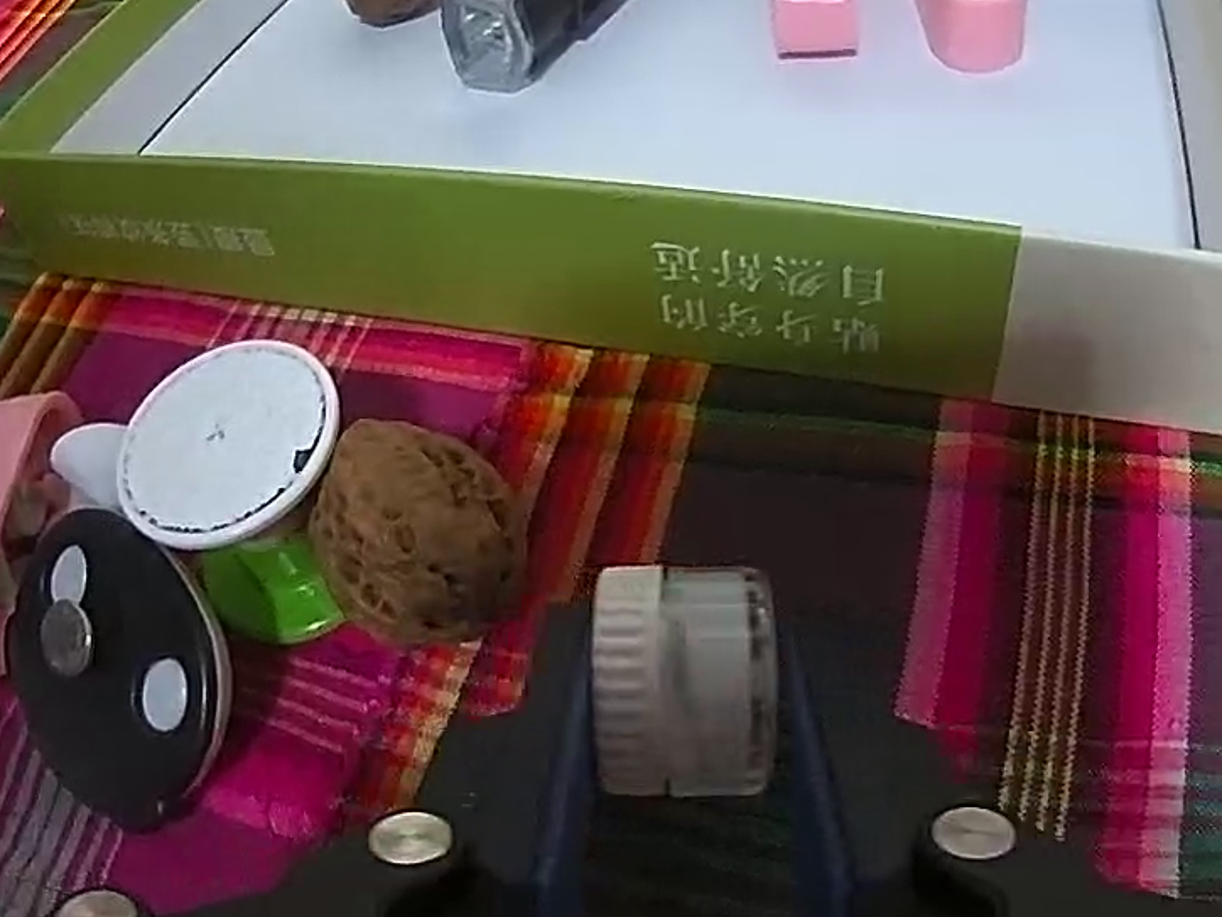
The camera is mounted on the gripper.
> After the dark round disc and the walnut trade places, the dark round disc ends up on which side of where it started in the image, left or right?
right
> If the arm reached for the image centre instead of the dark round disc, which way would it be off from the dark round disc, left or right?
right
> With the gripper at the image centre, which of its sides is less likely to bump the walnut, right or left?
right
